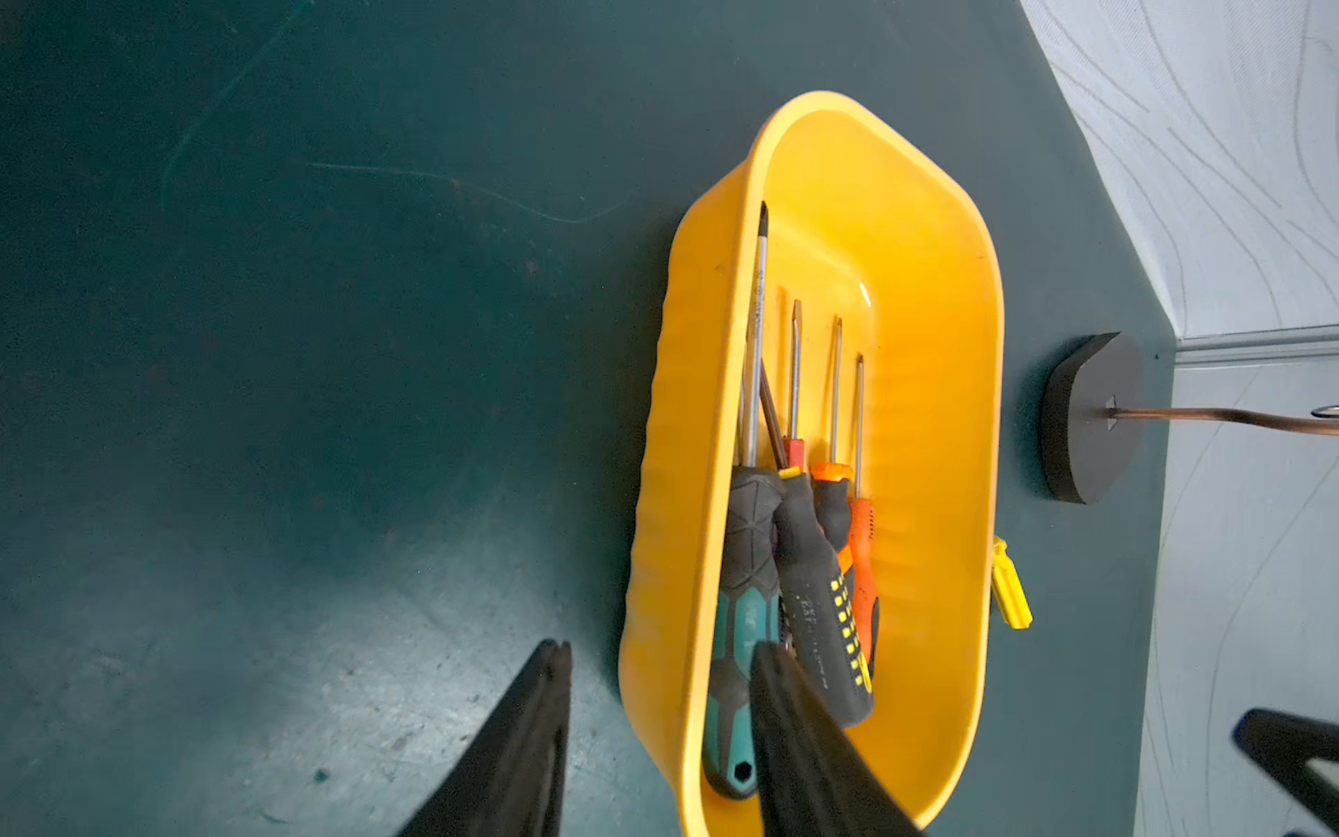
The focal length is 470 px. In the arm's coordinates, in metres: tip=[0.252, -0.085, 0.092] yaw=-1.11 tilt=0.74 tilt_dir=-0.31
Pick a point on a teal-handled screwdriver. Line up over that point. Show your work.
Teal-handled screwdriver: at (750, 588)
Where the gripper would land: (538, 570)
Gap right in the picture ≈ 0.060 m
Gap up in the picture ≈ -0.005 m
Picture right, in the arm's axes = (cos(yaw), sin(yaw)) = (cos(-1.11), sin(-1.11)) = (0.445, -0.896)
Picture up, in the arm's axes = (-sin(yaw), cos(yaw)) = (0.896, 0.445)
Move = gap right × picture right + gap up × picture up = 0.060 × (0.445, -0.896) + (-0.005) × (0.896, 0.445) = (0.022, -0.056) m
Goal = tip + move = (0.252, -0.085) + (0.022, -0.056) = (0.274, -0.141) m
Length of the move = √(0.022² + (-0.056)²) = 0.060 m
Lined up already (within 0.02 m)? 0.060 ≥ 0.02, so no
